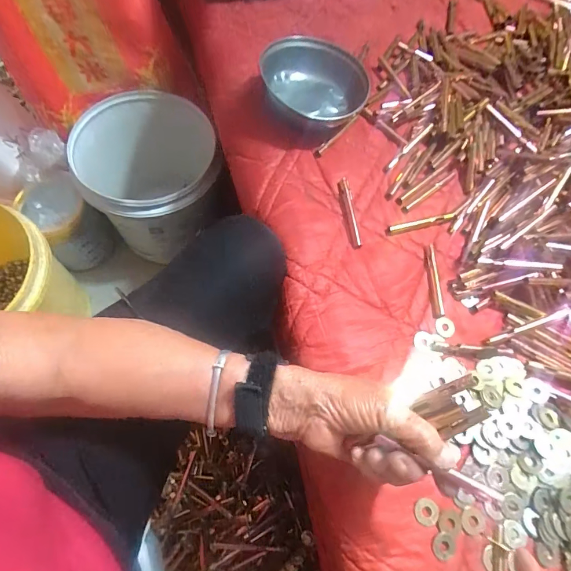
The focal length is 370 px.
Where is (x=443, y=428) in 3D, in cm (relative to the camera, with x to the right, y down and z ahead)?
(11.6, 10.5, 27.5)

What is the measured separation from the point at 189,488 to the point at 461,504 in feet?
1.42

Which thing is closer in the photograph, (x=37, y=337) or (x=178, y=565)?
(x=37, y=337)

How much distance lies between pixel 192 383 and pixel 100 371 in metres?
0.07

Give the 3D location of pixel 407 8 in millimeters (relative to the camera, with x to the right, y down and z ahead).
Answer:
(197, -445, 598)

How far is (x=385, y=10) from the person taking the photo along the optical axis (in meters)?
0.61

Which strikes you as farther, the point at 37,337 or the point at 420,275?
the point at 420,275

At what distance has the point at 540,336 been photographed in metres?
0.41

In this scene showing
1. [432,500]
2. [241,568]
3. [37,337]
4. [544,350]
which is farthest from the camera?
[241,568]

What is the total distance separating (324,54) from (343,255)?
29.6 cm

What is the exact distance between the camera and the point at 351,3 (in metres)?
0.60

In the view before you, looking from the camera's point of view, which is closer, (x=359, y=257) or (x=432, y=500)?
(x=432, y=500)

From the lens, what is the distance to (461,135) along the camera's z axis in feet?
1.60

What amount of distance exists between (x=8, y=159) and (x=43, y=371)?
0.72 metres

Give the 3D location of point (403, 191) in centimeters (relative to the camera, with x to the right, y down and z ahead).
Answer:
(14.8, -11.8, 46.9)

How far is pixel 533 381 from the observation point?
1.275 feet

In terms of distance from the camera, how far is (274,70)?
0.49 m

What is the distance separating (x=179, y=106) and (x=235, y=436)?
26.07 inches

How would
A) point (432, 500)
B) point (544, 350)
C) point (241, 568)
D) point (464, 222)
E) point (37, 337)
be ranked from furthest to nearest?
point (241, 568)
point (464, 222)
point (544, 350)
point (432, 500)
point (37, 337)

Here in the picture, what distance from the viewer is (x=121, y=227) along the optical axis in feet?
2.60

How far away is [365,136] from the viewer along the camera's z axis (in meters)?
0.50

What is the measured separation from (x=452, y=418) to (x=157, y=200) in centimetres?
56.7

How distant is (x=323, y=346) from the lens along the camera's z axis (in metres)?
0.39
